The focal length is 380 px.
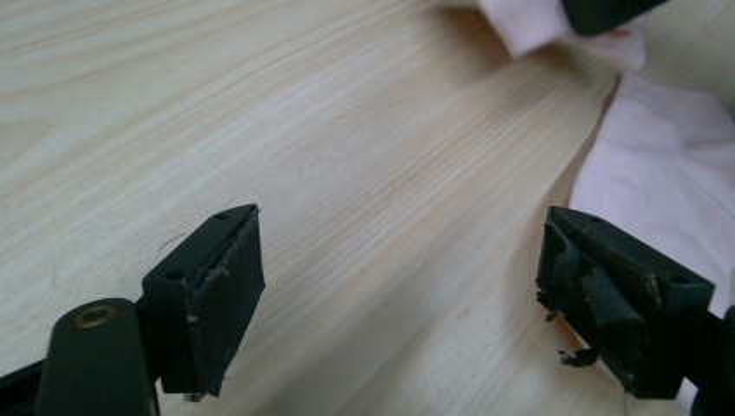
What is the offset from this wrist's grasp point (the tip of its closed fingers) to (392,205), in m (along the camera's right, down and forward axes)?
(0.000, -0.009, 0.030)

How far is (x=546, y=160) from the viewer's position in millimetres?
171

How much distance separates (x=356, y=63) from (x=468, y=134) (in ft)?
0.20

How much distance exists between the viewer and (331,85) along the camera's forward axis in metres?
0.16

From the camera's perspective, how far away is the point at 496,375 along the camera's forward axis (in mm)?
126

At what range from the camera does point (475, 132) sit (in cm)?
16.8

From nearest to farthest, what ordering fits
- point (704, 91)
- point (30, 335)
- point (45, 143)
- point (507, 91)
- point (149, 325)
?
point (149, 325) < point (30, 335) < point (45, 143) < point (507, 91) < point (704, 91)

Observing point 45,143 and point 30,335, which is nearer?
point 30,335

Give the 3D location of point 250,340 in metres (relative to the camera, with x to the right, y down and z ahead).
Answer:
(-0.035, 0.040, 0.113)

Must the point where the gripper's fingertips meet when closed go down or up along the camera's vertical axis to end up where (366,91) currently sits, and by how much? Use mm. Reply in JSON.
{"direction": "up", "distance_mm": 58}

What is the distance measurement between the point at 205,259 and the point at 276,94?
0.321 ft

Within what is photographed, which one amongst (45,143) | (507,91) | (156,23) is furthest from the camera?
(507,91)

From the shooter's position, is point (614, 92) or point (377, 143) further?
point (614, 92)

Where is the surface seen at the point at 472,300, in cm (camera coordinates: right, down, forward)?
(3.8, 3.3, 13.5)

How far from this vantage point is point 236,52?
0.15 meters

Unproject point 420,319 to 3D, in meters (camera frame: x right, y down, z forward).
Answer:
(0.018, 0.038, 0.128)

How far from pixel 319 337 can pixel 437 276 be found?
0.153 ft

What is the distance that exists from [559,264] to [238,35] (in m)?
0.15

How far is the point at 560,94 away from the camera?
19.2cm

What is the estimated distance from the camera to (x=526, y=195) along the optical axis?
0.16m

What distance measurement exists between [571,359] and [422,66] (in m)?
0.14

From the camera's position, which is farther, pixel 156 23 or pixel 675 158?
pixel 675 158

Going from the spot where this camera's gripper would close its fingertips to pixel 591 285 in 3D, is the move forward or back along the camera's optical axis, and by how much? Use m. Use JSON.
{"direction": "back", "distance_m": 0.037}

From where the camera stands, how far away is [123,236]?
11.7cm

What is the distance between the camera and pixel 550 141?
17.7 centimetres

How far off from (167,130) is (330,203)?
0.209ft

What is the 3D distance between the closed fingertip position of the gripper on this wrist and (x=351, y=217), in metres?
0.03
